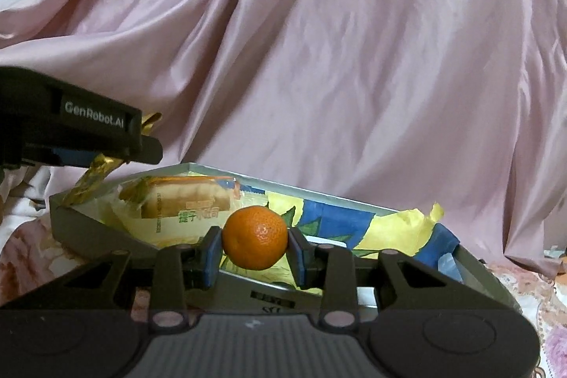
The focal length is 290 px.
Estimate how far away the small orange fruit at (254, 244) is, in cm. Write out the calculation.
Physical size: about 2.9 cm
Endpoints: (254, 205), (254, 270)
Apparent size = 270 - 205 = 65 px
Distance from the camera = focal length * physical size / apparent size = 290 * 2.9 / 65 = 12.9 cm
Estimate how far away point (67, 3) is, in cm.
32.6
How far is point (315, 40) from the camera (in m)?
0.418
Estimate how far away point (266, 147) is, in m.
0.435
